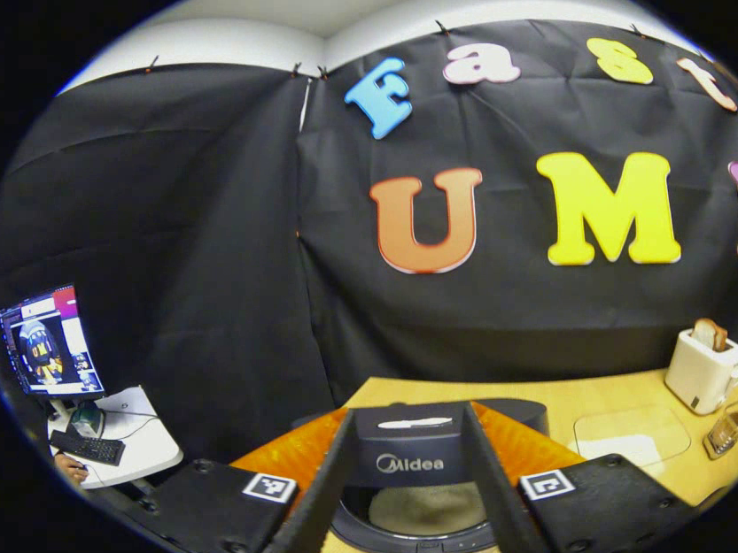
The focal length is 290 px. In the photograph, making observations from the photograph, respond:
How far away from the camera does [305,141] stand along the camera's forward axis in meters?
0.891

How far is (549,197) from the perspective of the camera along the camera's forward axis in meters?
0.515

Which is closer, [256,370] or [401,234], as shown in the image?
[401,234]

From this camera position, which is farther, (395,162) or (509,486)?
(395,162)

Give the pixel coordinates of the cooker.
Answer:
(415,492)

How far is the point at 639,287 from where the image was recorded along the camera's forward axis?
15.99 inches

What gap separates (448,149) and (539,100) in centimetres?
29.5

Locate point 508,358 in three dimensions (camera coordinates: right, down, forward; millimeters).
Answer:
(347, 237, 618)

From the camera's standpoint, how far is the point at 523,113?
50.4cm

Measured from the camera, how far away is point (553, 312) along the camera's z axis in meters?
0.538

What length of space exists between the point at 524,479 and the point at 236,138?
3.483 ft

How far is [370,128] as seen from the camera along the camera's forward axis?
0.779 metres

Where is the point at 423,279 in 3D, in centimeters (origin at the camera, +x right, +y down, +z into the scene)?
(13.9, 0.7, 70.4)

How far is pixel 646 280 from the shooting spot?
392mm

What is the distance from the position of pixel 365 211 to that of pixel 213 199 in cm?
48.5

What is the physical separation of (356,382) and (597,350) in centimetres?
74.7

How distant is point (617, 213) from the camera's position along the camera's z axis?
1.363ft

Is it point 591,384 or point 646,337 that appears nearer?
point 646,337
